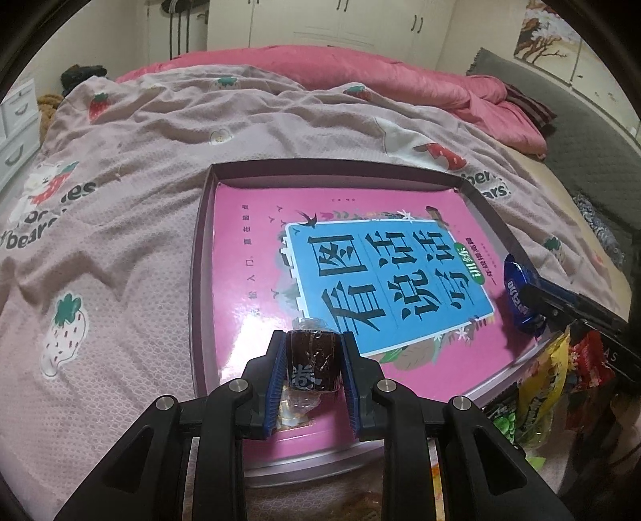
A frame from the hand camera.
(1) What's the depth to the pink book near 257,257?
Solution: 0.172 m
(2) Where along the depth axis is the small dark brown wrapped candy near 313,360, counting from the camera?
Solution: 0.107 m
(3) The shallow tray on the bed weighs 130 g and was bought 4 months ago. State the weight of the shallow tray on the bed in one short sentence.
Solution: The shallow tray weighs 130 g.
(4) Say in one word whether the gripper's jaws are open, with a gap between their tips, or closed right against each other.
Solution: Open
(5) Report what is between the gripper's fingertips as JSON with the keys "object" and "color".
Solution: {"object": "wrapped item in clear plastic", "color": "dark brown"}
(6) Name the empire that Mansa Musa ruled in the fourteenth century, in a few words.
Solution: The Mali Empire
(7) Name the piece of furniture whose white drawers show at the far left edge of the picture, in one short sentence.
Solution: It is a white drawer unit.
